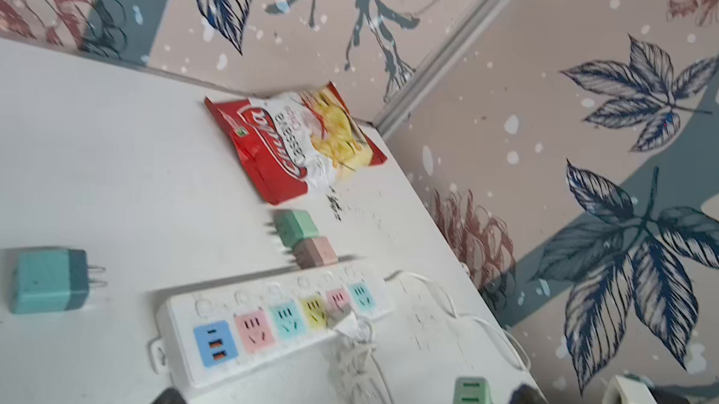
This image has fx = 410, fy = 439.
Would you mind estimating how wide the white rounded socket strip is?
77 mm
Need depth of the white rounded socket strip from the camera.
376 mm
